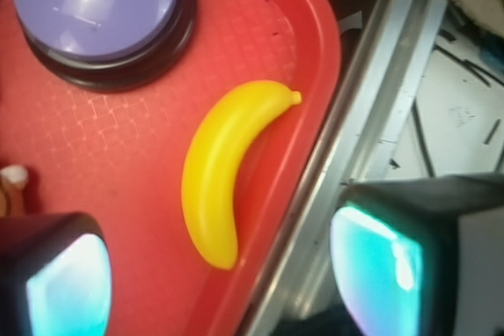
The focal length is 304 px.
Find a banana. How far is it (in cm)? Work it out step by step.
Location: (222, 174)
Edges: (195, 246), (263, 80)
Size in the image = √((263 − 195)² + (246 − 80)²) = 179 px
Real size ≈ 8.1 cm
Distance from the camera = focal length × real size ÷ size in the image = 304 × 8.1 ÷ 179 = 13.8 cm
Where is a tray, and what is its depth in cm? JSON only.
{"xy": [130, 146], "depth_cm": 14.9}
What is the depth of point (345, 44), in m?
0.162
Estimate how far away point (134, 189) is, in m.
0.147
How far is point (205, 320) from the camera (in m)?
0.134
